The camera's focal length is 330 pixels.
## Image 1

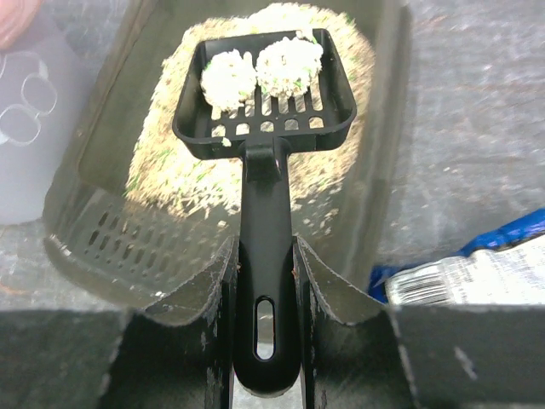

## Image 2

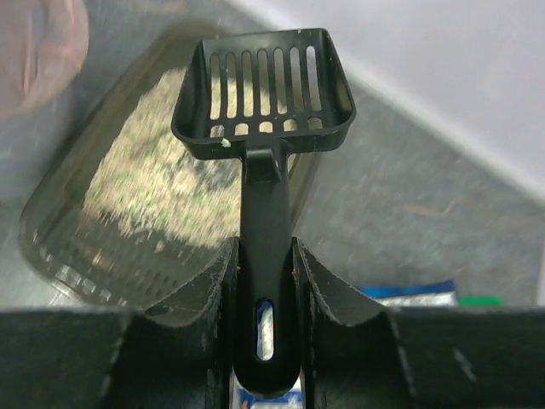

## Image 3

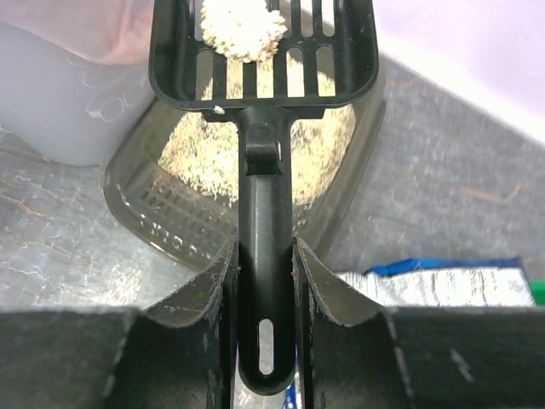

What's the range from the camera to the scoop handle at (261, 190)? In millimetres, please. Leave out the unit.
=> 133
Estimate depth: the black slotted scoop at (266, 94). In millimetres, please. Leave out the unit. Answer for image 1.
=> 223
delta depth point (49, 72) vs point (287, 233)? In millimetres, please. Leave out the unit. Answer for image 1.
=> 139
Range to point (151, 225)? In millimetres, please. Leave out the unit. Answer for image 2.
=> 418
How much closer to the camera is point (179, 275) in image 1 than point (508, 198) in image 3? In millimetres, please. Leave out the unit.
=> 281
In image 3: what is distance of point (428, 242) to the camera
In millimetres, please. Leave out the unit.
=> 463
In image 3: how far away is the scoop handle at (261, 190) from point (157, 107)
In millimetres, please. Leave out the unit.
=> 301
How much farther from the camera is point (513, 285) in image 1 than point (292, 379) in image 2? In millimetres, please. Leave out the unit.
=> 103
